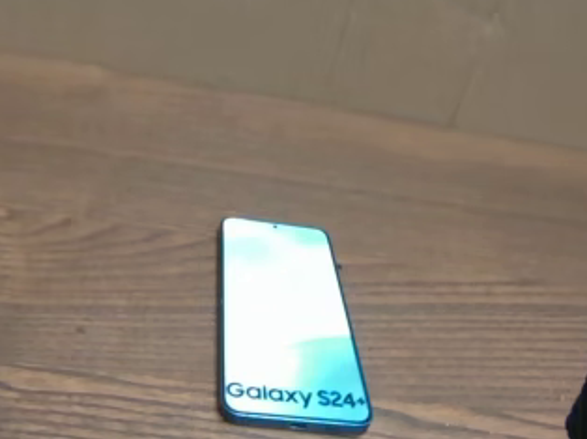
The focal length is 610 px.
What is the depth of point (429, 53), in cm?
61.6
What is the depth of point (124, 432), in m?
0.268
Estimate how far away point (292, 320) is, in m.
0.341
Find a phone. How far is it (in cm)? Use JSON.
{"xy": [294, 385], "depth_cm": 30.2}
